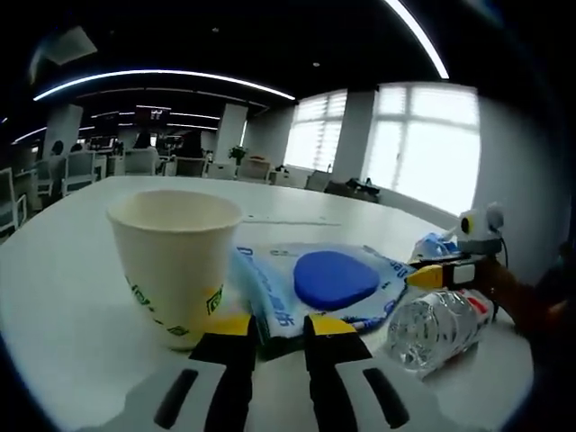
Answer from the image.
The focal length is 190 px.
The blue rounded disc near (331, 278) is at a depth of 7.3in.
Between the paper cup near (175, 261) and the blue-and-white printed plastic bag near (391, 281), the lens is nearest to the paper cup.
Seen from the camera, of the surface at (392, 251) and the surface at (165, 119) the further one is the surface at (165, 119).
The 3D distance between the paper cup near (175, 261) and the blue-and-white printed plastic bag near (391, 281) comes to 8.7in.
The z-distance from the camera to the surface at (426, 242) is 12.9in.
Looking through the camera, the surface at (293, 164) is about 164.3in away.
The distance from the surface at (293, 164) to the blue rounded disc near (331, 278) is 167.8in.
